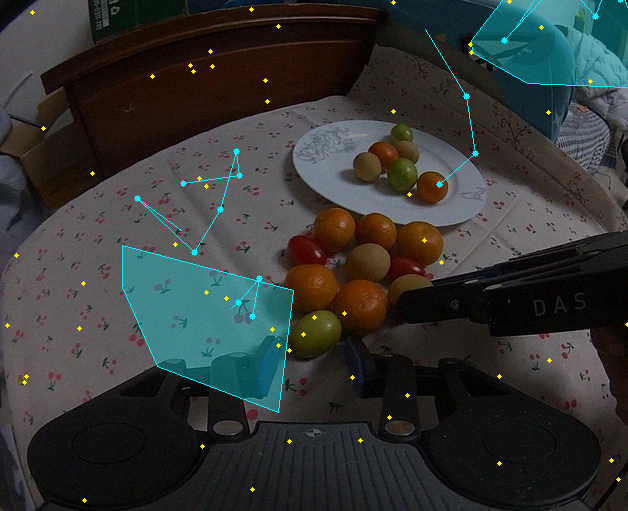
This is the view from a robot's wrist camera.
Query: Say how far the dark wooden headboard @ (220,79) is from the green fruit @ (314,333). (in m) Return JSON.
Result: {"result_m": 0.346}
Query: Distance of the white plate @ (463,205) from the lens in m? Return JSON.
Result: {"result_m": 0.245}
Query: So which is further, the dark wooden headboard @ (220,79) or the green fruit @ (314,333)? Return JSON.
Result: {"result": "dark wooden headboard"}
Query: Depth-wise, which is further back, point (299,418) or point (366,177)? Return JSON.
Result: {"result": "point (366,177)"}
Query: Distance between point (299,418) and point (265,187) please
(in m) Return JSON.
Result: {"result_m": 0.203}
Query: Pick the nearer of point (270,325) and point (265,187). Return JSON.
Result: {"result": "point (270,325)"}
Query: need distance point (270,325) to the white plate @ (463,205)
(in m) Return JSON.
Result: {"result_m": 0.203}
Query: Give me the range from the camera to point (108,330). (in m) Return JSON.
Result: {"result_m": 0.169}
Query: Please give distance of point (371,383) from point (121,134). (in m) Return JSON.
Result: {"result_m": 0.386}
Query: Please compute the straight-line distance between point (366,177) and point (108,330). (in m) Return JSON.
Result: {"result_m": 0.251}
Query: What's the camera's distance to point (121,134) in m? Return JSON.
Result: {"result_m": 0.282}
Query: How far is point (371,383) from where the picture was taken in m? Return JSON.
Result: {"result_m": 0.101}
